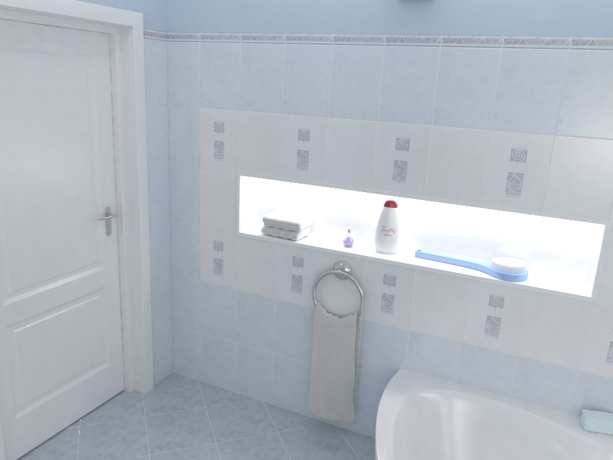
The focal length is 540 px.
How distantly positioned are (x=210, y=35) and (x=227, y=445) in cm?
212

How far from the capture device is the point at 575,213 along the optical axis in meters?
2.24

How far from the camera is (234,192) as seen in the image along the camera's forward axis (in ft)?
9.69

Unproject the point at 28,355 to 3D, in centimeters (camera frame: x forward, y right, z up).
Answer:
(258, -132, -60)

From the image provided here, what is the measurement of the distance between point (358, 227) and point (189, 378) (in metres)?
1.47

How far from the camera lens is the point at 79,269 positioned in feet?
9.13

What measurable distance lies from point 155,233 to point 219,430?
1141 mm

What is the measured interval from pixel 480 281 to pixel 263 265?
3.76 feet

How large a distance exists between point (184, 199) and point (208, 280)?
49 cm

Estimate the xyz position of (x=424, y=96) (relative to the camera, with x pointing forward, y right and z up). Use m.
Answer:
(2.41, 0.53, 0.60)

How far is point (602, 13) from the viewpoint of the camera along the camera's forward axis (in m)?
2.06

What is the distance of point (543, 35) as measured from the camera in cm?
216

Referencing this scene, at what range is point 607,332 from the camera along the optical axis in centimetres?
229

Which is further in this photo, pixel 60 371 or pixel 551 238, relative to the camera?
pixel 60 371

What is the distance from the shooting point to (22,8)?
7.01 feet

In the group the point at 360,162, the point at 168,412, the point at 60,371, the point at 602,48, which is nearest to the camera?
the point at 602,48

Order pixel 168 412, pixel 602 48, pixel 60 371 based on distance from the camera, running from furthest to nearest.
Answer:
1. pixel 168 412
2. pixel 60 371
3. pixel 602 48

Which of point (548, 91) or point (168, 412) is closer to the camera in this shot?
point (548, 91)

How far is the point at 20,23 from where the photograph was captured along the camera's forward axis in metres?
2.28

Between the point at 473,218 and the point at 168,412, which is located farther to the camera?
the point at 168,412

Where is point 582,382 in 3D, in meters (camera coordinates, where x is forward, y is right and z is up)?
(2.38, 1.22, -0.67)

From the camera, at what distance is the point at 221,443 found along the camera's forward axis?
2805 mm

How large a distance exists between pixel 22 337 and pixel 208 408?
1.08m
